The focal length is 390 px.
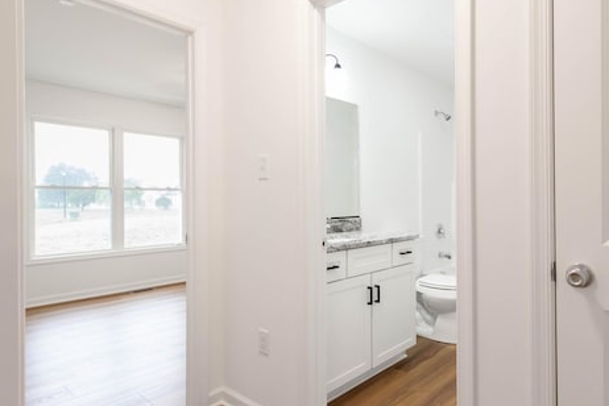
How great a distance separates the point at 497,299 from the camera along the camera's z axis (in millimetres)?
1157

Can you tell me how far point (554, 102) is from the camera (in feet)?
3.47

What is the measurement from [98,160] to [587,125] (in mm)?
5554

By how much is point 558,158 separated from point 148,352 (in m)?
3.08

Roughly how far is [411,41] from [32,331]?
13.8 feet

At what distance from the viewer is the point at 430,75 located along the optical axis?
409 centimetres

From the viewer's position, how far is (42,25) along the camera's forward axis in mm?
3354

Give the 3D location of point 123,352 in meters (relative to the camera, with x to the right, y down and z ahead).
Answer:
(-1.36, 1.14, 3.12)

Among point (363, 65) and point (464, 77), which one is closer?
point (464, 77)

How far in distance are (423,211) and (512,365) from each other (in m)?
2.86

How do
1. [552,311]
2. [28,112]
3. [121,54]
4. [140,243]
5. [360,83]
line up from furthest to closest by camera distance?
[140,243] → [28,112] → [121,54] → [360,83] → [552,311]

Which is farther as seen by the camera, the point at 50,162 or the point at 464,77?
the point at 50,162

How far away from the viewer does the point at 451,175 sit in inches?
176

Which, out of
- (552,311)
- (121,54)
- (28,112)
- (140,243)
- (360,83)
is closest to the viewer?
(552,311)

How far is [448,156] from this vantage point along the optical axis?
4445 mm

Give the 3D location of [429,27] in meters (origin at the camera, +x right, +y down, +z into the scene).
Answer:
(0.98, -1.37, 2.91)

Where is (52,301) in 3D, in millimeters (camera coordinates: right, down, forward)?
(-2875, 1135, 4802)

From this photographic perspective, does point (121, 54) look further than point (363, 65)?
Yes

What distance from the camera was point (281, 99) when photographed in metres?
1.91

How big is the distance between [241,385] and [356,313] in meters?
0.74

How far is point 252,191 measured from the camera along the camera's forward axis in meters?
2.08

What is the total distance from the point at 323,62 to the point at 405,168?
2.12 meters

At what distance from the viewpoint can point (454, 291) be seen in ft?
9.55
